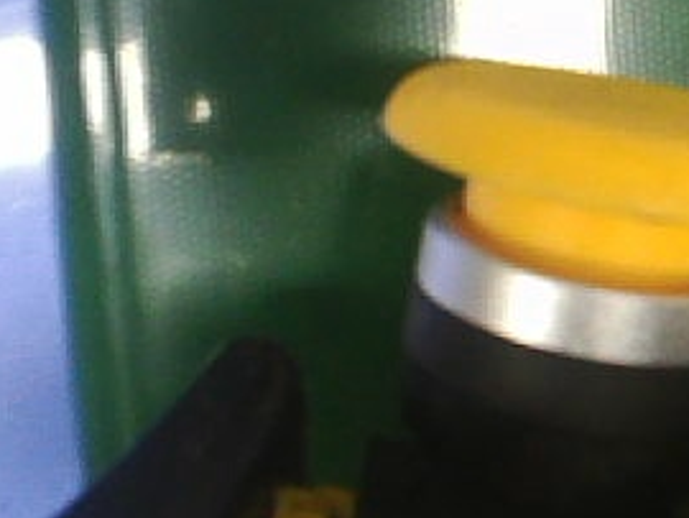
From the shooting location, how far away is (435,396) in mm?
106

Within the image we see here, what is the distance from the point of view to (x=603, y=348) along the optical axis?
9.8 centimetres

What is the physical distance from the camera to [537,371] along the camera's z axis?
10.0 cm

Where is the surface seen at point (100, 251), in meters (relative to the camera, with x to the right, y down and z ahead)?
(-0.027, -0.001, 0.146)

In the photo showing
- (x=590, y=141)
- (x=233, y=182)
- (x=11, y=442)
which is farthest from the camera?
(x=11, y=442)

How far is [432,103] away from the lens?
10.6cm

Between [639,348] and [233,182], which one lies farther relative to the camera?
[233,182]

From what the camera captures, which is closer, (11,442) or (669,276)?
(669,276)

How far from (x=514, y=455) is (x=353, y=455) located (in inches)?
1.91

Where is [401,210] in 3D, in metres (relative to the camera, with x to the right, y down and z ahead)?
(0.007, -0.006, 0.144)

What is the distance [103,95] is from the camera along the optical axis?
5.58 inches

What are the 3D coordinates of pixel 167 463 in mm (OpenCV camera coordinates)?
(-13, 15, 100)

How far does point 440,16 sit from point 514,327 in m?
0.053

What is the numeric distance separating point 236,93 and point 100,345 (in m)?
0.032

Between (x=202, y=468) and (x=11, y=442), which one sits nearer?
(x=202, y=468)

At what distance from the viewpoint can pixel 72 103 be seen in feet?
0.470

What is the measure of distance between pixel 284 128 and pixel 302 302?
0.065ft

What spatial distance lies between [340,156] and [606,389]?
0.054m

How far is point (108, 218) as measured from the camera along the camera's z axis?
0.474ft

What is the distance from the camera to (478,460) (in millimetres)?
104

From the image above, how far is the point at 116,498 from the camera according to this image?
0.311 ft

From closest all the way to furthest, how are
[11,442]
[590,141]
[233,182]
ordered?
[590,141], [233,182], [11,442]
